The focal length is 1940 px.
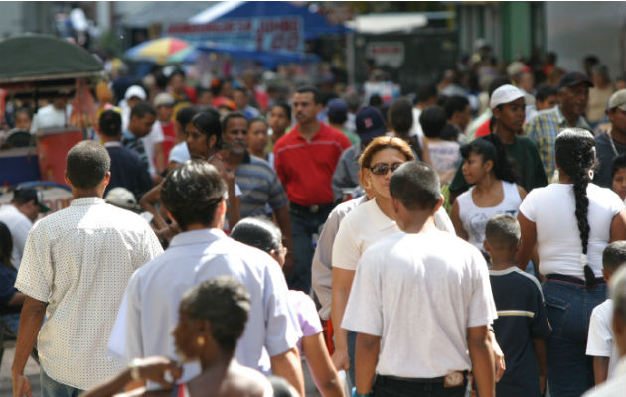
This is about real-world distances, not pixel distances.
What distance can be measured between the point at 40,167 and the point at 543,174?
556cm

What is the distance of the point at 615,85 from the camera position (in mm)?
29422

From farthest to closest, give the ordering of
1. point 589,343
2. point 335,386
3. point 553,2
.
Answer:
point 553,2
point 589,343
point 335,386

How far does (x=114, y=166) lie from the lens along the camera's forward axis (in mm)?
16844

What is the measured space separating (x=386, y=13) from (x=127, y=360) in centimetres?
5877

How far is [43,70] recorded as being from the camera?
17469 mm

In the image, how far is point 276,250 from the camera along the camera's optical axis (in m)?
8.77

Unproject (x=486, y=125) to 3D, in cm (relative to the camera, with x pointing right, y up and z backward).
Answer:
(153, 65, -1716)

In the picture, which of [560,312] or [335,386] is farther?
[560,312]

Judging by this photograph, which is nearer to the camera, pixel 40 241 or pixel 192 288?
pixel 192 288

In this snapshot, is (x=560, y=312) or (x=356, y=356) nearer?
(x=356, y=356)

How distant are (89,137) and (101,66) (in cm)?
193

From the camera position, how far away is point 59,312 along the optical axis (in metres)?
9.27

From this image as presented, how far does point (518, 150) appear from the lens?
1513 centimetres

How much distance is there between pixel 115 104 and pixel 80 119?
46.0 feet

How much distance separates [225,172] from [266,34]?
3570 cm

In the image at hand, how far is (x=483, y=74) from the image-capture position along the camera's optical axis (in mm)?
42875

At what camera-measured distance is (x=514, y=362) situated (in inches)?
444

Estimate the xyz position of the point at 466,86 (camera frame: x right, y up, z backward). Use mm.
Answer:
(3244, 2362, -41031)

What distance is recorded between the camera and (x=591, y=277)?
1127 cm

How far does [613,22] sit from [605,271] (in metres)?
22.6

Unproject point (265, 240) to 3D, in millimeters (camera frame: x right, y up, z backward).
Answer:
(-212, -190, -8734)

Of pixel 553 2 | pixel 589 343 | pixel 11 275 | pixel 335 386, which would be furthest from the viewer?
pixel 553 2
